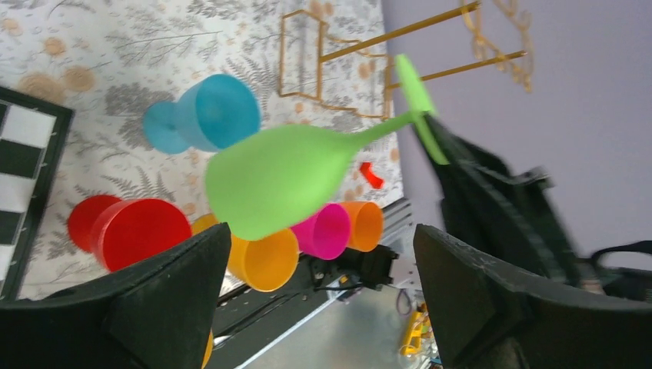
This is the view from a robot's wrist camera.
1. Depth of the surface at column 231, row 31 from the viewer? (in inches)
Approximately 21.2 in.
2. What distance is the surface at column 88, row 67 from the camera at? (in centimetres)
Approximately 40.0 cm.
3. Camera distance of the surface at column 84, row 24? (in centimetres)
Approximately 39.6 cm.
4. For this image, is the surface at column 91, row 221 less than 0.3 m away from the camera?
No.
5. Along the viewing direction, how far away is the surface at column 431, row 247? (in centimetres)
Approximately 12.1 cm.
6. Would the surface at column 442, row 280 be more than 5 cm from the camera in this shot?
Yes.
